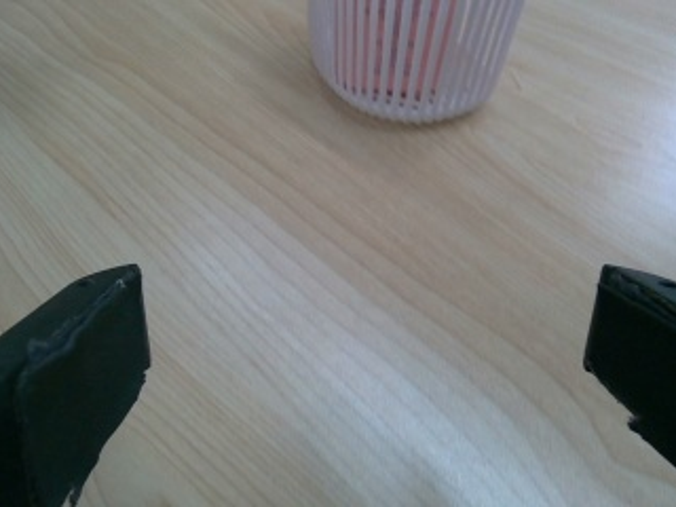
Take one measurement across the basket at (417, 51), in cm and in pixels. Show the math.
Actual span ≈ 10.6 cm
Edge pixels: (313, 61), (505, 61)
Apparent span = 505 − 313 = 192 px
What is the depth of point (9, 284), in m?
0.208
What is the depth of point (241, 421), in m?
0.172
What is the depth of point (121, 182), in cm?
24.1
